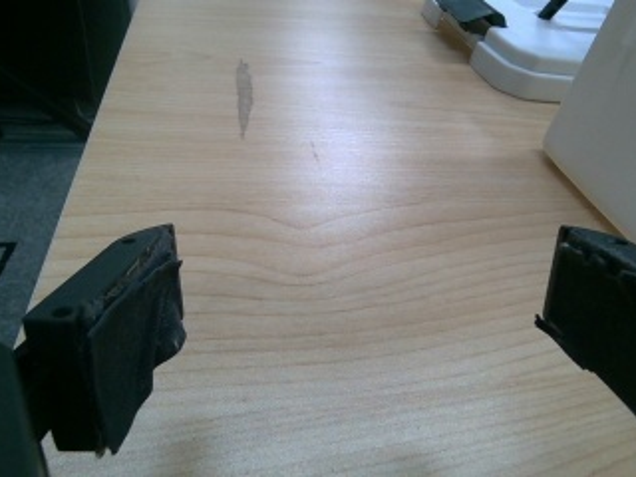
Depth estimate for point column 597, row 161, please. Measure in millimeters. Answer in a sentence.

Point column 597, row 161 lies at roughly 199 millimeters from the camera.

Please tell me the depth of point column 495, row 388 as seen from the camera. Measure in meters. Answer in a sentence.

Point column 495, row 388 appears at a camera distance of 0.131 meters.

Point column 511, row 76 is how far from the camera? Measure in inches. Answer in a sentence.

Measured from the camera, point column 511, row 76 is 11.1 inches away.

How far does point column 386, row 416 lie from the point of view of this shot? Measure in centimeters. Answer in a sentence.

The estimated depth of point column 386, row 416 from the camera is 12.0 centimeters.

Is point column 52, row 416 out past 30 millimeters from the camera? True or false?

true

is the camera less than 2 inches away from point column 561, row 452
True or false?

false

